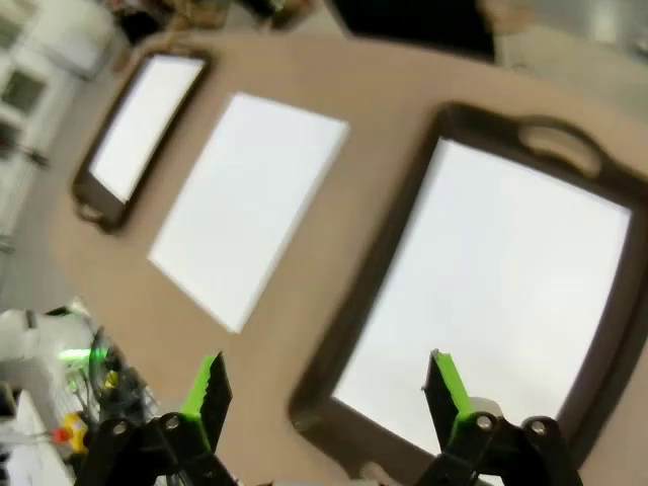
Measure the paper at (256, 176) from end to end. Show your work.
Actual size ≈ 29.6 cm
Opposite edges: (191, 297), (293, 108)
Apparent size = sqrt((293 - 191)^2 + (297 - 108)^2) = 215 px
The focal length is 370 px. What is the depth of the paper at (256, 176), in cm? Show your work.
Depth = focal length * actual size / apparent size = 370 * 29.6 / 215 = 50.9 cm
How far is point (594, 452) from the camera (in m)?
0.243
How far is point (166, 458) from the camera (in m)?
0.083
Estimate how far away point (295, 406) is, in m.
0.358
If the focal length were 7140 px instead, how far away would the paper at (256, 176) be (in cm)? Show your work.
Depth = focal length * actual size / apparent size = 7140 * 29.6 / 215 = 983.0 cm
